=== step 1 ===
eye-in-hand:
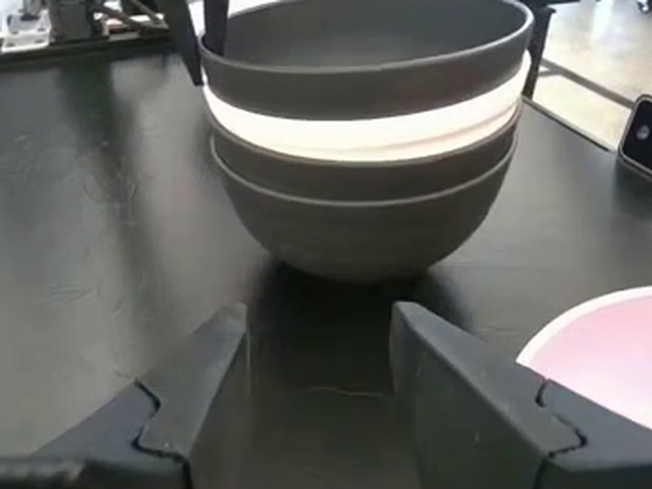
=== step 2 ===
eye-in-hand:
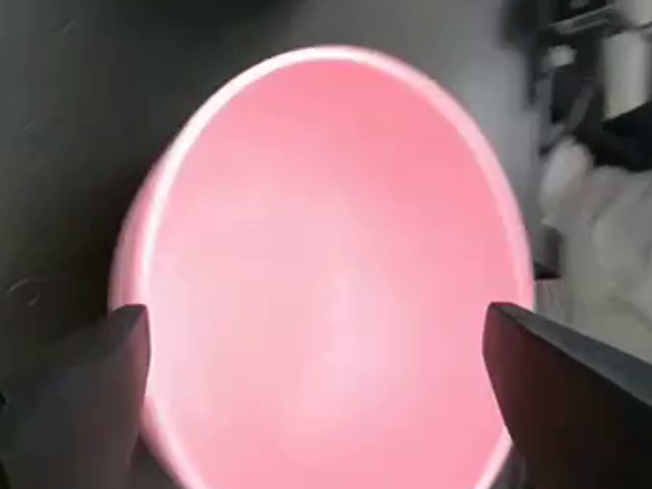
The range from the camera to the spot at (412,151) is 0.223 meters.
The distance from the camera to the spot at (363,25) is 0.295 meters.
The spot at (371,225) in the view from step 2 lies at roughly 0.240 meters from the camera.
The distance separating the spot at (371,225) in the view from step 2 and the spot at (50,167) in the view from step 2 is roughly 0.119 meters.
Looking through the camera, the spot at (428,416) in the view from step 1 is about 0.090 meters away.
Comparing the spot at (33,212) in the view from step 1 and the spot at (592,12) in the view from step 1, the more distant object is the spot at (592,12) in the view from step 1.
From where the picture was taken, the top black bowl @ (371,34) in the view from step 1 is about 0.354 meters away.
